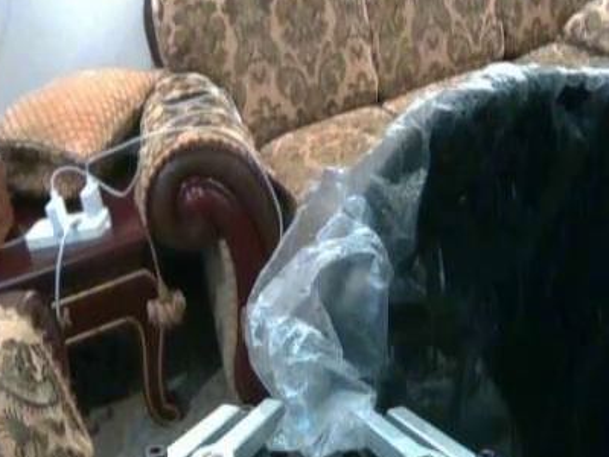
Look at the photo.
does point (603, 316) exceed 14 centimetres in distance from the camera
yep
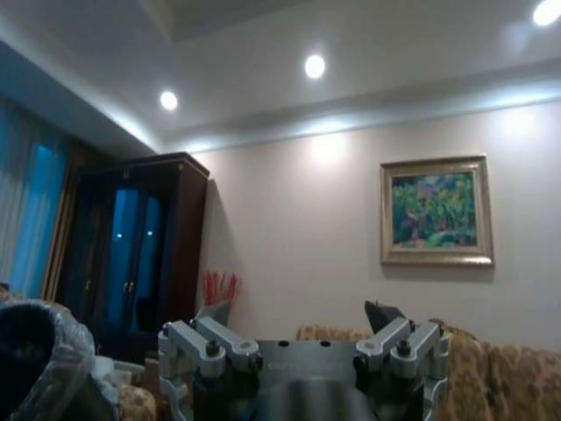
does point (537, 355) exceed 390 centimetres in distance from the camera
nope
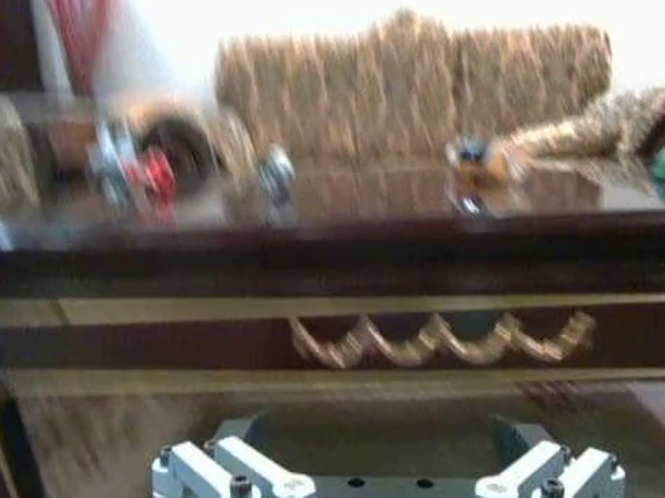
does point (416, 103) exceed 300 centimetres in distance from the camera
nope
